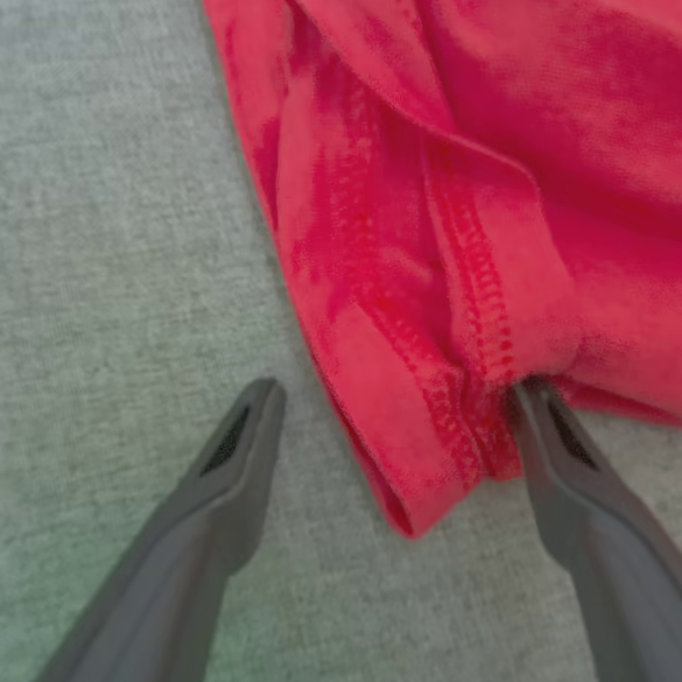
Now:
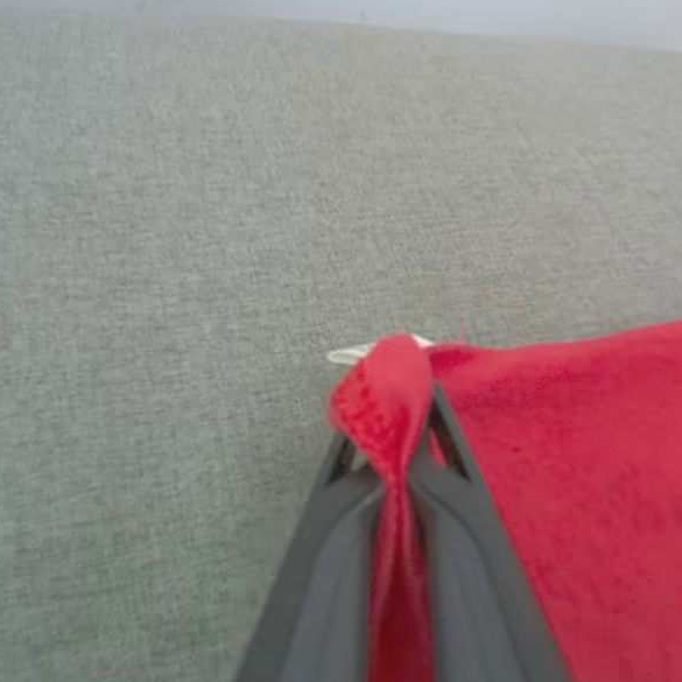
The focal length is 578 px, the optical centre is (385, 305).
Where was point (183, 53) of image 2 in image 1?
out of view
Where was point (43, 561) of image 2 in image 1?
[52, 31]
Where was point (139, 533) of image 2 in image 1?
[148, 14]
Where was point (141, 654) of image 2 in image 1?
[157, 108]
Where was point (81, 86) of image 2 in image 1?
out of view
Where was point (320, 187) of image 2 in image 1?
out of view
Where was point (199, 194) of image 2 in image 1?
out of view
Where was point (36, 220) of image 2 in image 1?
out of view
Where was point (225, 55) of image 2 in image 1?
out of view
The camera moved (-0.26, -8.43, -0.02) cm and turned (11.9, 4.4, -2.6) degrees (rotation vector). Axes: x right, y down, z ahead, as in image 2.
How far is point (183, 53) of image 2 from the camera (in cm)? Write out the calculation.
In image 1: out of view, so can't triangulate
Depth by eye ~ 21.6 cm
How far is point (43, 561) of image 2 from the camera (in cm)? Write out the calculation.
In image 1: (52, 31)
Lens distortion: too large to triangulate
Depth by eye ~ 11.4 cm
